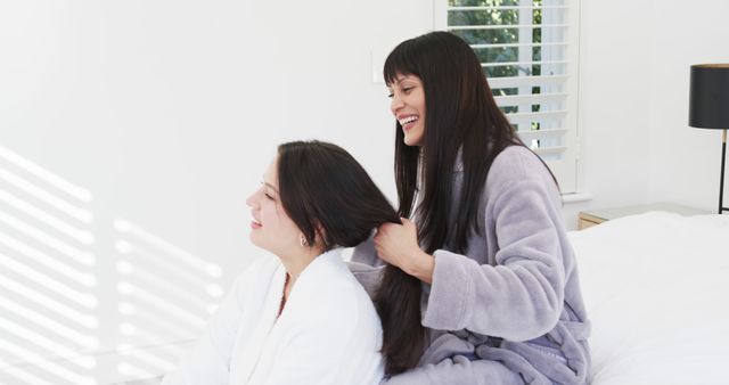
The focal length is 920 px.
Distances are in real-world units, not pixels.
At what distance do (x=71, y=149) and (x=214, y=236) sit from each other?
57 cm

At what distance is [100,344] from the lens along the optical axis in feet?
10.3

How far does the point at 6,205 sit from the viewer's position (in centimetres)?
295

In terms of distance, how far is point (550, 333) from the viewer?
163cm

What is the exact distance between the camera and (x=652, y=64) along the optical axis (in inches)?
151

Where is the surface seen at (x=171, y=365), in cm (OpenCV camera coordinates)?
(-69, 61, 327)

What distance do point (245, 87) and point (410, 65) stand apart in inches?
61.8

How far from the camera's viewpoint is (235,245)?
128 inches

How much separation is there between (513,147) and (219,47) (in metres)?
1.71

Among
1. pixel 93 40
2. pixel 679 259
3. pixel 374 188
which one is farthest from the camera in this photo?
pixel 93 40

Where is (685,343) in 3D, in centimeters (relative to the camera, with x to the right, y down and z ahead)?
(63, 30, 181)

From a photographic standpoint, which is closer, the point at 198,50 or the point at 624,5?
the point at 198,50

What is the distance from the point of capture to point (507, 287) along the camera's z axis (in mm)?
1466

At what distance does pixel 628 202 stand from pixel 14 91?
2498 mm

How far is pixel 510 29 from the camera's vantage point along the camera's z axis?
3.63 metres

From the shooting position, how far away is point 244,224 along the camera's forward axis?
3.25 metres

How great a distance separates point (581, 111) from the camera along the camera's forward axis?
3768mm

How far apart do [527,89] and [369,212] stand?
7.54 feet

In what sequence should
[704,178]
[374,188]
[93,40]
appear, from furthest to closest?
[704,178]
[93,40]
[374,188]

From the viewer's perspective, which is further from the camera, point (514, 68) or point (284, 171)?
point (514, 68)

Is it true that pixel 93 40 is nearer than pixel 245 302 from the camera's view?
No

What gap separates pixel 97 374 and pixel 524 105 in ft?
6.32

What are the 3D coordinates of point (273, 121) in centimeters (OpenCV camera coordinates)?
(-32, -25, 323)
